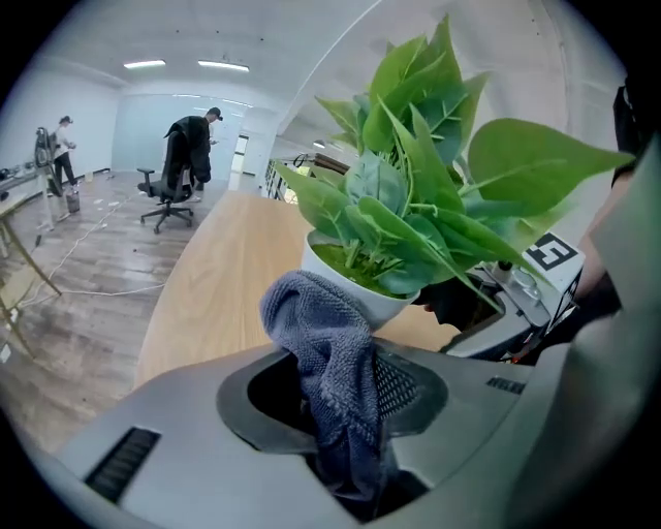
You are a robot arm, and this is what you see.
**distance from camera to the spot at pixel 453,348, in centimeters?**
10.3 cm

